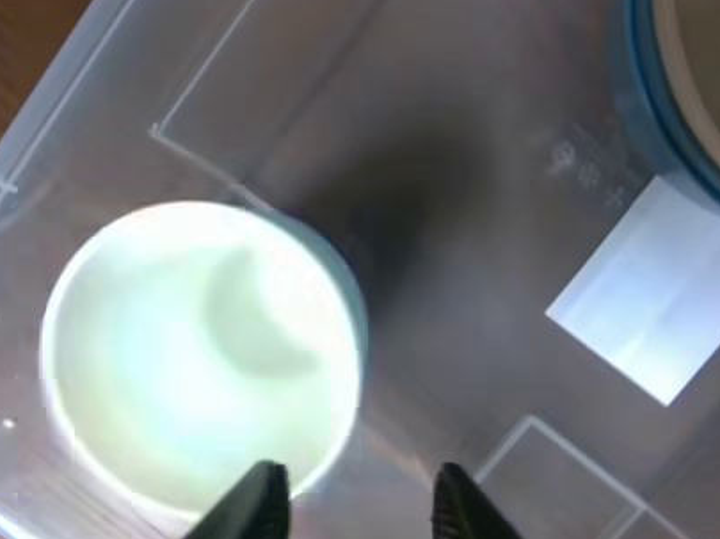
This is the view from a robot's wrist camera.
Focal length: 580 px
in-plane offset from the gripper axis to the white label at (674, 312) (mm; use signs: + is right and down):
142, 41
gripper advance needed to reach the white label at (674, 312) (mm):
159
